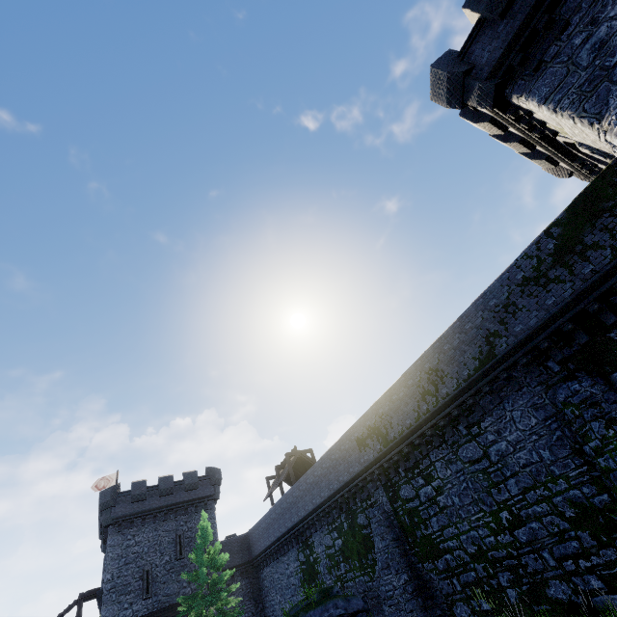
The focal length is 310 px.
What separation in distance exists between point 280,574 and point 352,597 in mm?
15364

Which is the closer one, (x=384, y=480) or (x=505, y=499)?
(x=505, y=499)

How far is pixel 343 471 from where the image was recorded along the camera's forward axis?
69.3ft

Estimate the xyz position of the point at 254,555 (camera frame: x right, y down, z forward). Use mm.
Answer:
(-5838, 26502, 33062)

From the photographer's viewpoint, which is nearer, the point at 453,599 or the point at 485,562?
the point at 485,562

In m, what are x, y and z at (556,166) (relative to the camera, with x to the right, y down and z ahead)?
(13.16, -7.54, 16.36)

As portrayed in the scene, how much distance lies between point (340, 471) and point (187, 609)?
49.1 ft

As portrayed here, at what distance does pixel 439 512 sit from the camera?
50.2ft

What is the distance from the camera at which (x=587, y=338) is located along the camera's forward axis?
35.1 feet

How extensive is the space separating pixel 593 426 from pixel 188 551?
35572 millimetres

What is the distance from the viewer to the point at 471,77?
37.3 ft

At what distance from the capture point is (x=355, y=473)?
2000cm

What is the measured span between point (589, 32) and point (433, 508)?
1936cm

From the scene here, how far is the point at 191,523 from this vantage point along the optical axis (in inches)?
1262

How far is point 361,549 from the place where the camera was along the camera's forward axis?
19.8 meters

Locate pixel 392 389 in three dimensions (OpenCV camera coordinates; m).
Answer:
(4.87, 4.70, 17.81)

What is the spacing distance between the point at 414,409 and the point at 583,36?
15.4 meters

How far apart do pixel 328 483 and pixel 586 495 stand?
1579 centimetres

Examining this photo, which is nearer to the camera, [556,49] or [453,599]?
[556,49]

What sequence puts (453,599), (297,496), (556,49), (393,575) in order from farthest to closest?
(297,496), (393,575), (453,599), (556,49)

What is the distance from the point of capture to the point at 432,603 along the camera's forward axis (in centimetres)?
1510

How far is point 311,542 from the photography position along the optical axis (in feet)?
81.1

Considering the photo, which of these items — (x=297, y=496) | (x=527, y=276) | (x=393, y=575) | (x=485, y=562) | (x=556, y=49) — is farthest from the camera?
(x=297, y=496)
